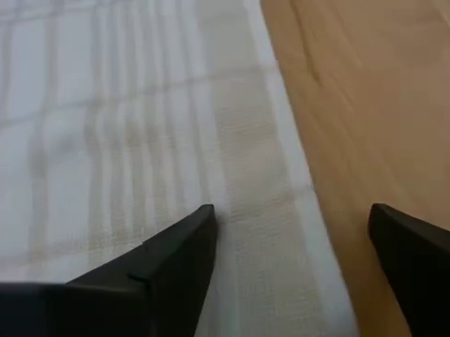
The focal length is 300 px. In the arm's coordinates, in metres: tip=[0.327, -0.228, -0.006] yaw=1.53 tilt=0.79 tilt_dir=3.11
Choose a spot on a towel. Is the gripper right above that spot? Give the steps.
Towel: pixel (129, 126)
Going straight down, the gripper lands at: (294, 224)
Error right in the picture ~ -0.068 m
Error up in the picture ~ 0.042 m
Picture right, in the arm's axes = (cos(yaw), sin(yaw)) = (cos(1.53), sin(1.53)) = (0.041, 0.999)
Picture up, in the arm's axes = (-sin(yaw), cos(yaw)) = (-0.999, 0.041)
Move = error right * picture right + error up * picture up = -0.068 * (0.041, 0.999) + 0.042 * (-0.999, 0.041) = (-0.045, -0.066) m
New position = tip + move = (0.327, -0.228) + (-0.045, -0.066) = (0.282, -0.294) m
Length of the move = sqrt((-0.045)**2 + (-0.066)**2) = 0.080 m
Lined up (within 0.02 m)? 0.080 >= 0.02, so no
